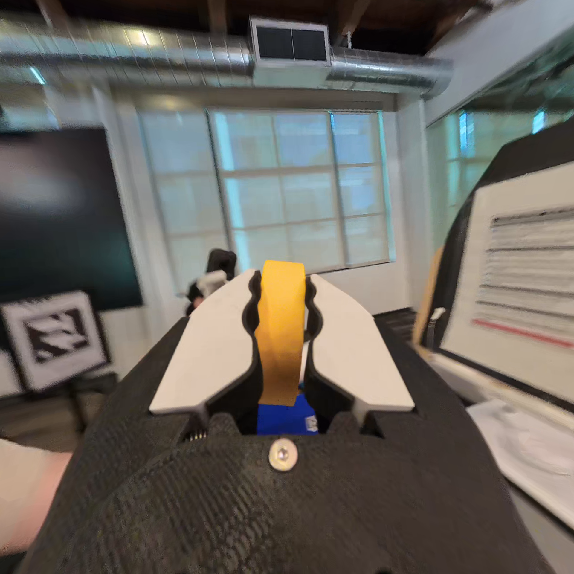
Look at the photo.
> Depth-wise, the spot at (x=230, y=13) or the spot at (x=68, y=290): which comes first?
the spot at (x=68, y=290)
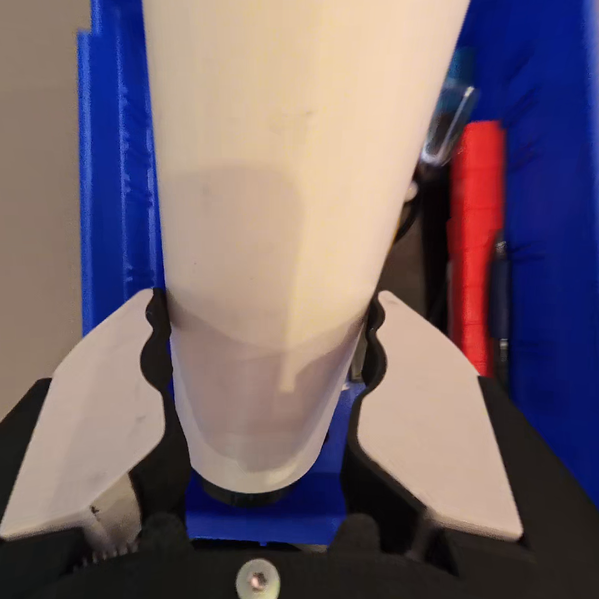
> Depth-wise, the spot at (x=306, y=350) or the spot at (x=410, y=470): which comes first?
the spot at (x=410, y=470)
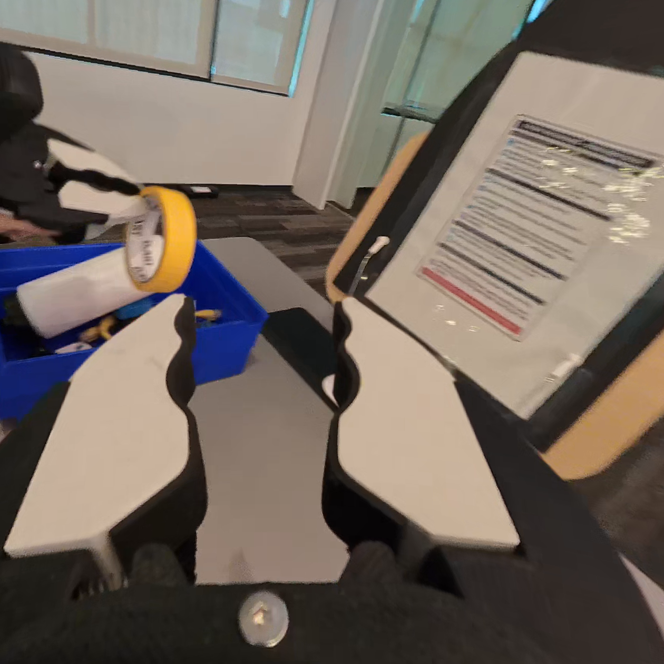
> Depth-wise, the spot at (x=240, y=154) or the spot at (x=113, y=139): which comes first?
the spot at (x=113, y=139)
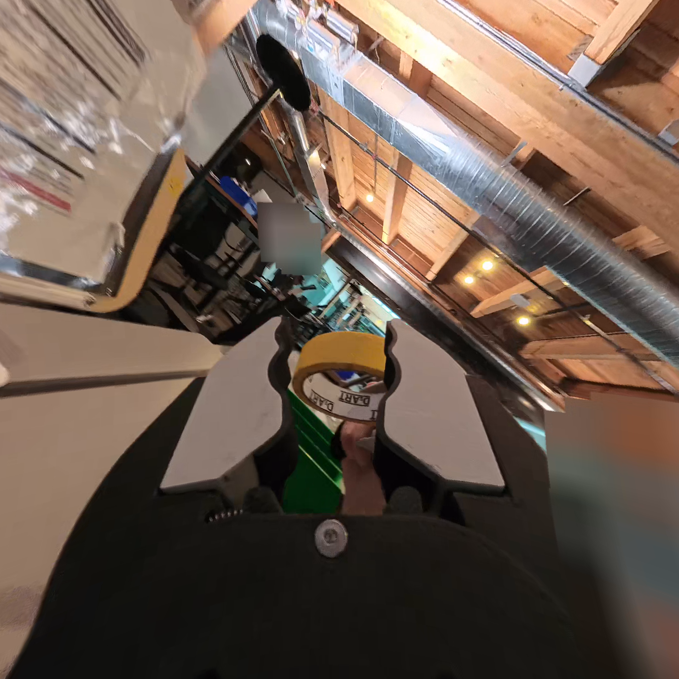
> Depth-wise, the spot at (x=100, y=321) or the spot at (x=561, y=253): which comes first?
the spot at (x=100, y=321)
